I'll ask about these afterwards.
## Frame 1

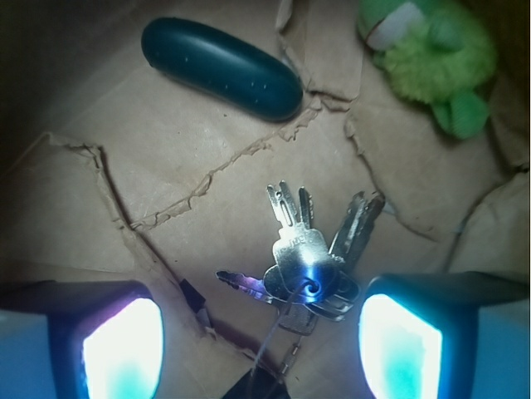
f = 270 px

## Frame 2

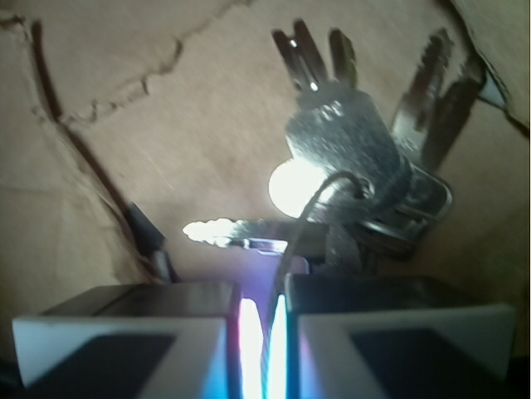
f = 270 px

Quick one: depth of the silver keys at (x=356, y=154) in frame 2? 6.7 cm
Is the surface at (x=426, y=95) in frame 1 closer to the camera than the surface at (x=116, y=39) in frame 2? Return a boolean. false
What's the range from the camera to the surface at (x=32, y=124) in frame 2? 7.6 cm
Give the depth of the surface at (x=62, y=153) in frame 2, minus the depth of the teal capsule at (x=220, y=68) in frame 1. -3.5 cm
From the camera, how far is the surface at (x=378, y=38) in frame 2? 6.8 cm
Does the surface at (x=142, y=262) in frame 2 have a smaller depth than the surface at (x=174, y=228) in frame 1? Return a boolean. true
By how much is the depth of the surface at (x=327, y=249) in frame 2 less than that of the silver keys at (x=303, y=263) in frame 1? 4.8 cm
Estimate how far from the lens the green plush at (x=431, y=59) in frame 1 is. 9.8 cm
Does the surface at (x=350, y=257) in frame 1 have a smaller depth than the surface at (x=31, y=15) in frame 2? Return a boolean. false
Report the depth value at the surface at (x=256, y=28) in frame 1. 12.5 cm
